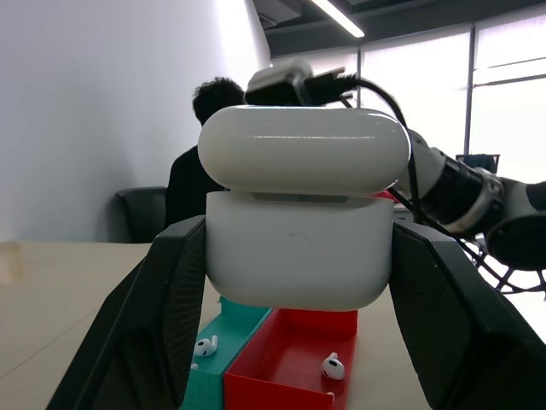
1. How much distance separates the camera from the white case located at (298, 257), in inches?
3 inches
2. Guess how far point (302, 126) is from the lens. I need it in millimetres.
80 millimetres
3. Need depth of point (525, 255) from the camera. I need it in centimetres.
30 centimetres
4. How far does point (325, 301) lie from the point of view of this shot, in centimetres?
9 centimetres
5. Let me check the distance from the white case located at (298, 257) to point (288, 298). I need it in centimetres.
1 centimetre
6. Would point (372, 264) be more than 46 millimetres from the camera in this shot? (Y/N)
Y
